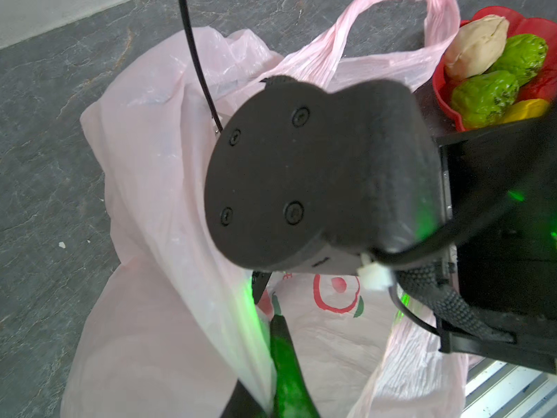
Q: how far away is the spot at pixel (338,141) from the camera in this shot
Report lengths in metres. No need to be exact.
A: ~0.06 m
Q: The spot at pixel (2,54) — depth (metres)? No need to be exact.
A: ~0.35 m
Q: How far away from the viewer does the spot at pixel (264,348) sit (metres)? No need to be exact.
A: ~0.08 m
